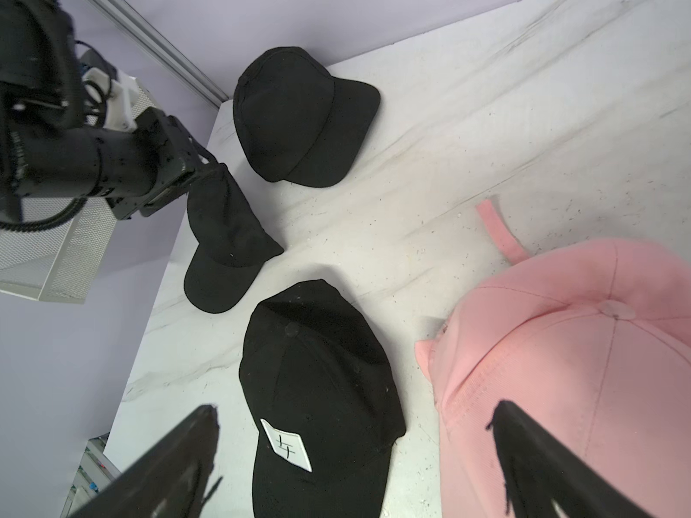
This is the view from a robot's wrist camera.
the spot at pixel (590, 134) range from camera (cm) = 28
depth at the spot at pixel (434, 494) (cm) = 27
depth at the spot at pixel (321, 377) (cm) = 28
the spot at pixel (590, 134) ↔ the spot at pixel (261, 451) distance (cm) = 49
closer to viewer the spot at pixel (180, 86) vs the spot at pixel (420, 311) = spot at pixel (420, 311)
